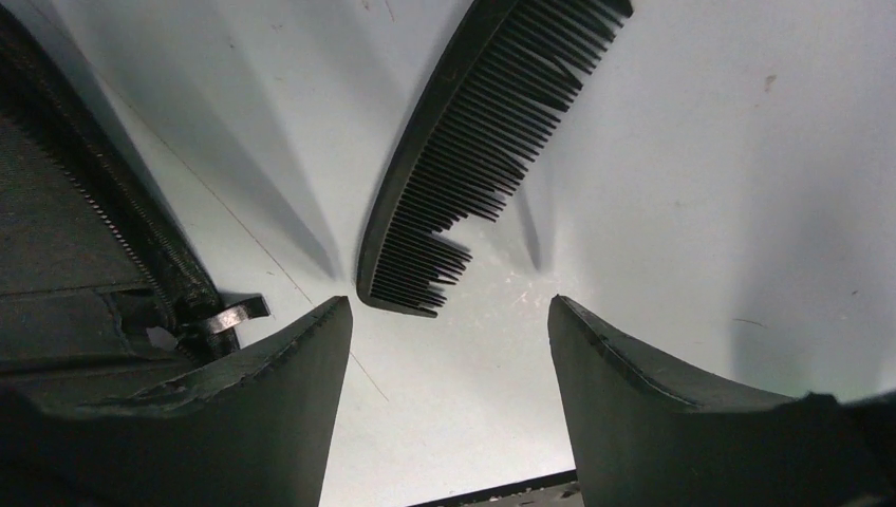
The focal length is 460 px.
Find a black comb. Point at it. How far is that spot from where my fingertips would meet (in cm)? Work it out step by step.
Where the fingertips would meet: pixel (450, 307), depth ≈ 14.9 cm
Black comb: pixel (527, 42), depth ≈ 11.1 cm
Forward = object depth - fingertip depth = 11.1 - 14.9 = -3.8 cm
Right of the fingertips ≈ 1.9 cm
Down from the fingertips ≈ -6.9 cm
Distance = sqrt(forward^2 + right^2 + down^2) = sqrt((-3.8)^2 + 1.9^2 + (-6.9)^2) = 8.1 cm
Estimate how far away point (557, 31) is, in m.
0.11
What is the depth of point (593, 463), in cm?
10.4
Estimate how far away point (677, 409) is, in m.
0.07
